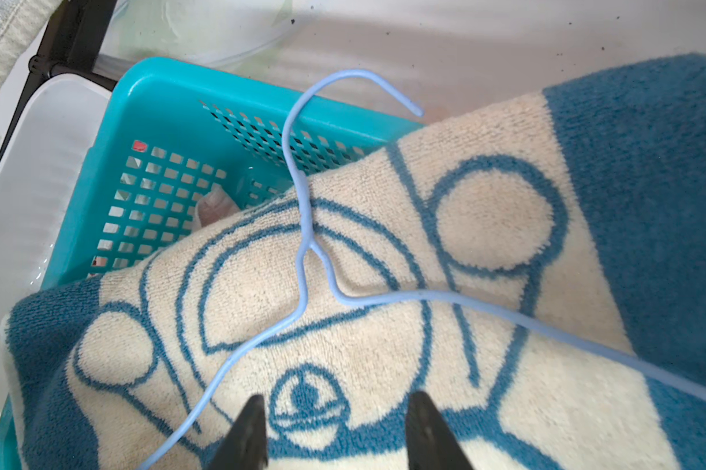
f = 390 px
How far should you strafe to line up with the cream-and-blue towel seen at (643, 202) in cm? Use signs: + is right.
+9.1
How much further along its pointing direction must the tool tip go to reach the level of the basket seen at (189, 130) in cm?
19.4
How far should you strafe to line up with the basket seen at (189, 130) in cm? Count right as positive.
-10.3
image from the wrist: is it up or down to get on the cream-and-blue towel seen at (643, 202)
up
